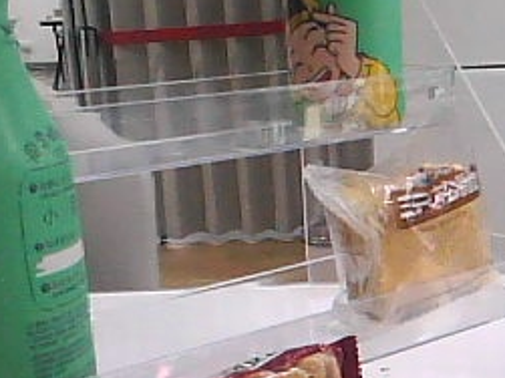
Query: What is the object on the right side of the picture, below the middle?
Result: It is a bread-like snack in a clear wrapper with a brown label.
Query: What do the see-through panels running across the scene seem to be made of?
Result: Clear plastic
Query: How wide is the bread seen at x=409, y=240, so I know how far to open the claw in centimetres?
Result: 8.0 cm
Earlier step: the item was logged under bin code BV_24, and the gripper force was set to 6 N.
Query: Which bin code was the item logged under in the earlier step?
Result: BV_24
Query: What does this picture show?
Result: It shows packaged snacks and green containers around clear plastic panels on a white surface, with a grey pleated curtain or partition behind.
